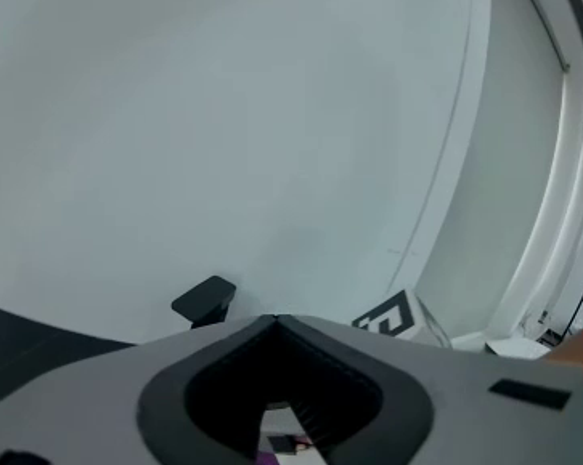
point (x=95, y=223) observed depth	11 inches
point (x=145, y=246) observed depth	12 inches
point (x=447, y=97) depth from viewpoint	17 inches
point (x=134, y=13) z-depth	8 inches
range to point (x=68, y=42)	7 inches
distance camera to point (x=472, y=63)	17 inches
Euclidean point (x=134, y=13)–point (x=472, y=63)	27 inches
